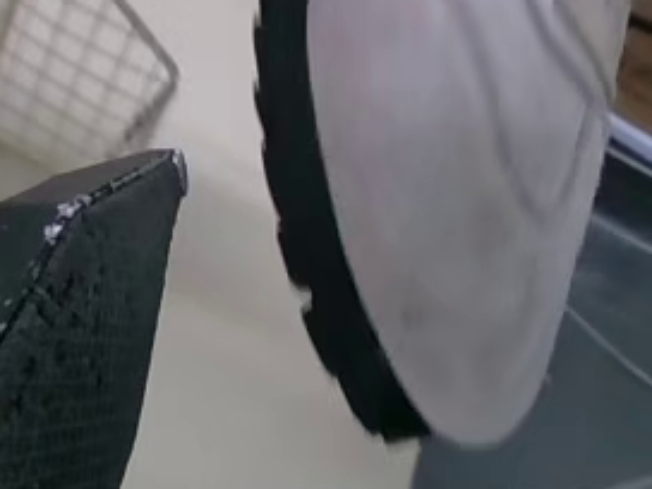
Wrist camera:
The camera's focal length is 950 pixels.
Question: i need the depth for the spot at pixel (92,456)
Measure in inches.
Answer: 3 inches

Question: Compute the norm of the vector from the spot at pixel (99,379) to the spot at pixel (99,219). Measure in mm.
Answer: 13 millimetres

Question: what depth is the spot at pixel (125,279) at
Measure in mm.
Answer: 89 millimetres

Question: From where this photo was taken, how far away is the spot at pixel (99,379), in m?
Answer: 0.08 metres

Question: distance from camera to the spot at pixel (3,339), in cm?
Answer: 7 centimetres

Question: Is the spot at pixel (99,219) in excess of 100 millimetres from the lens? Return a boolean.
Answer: false

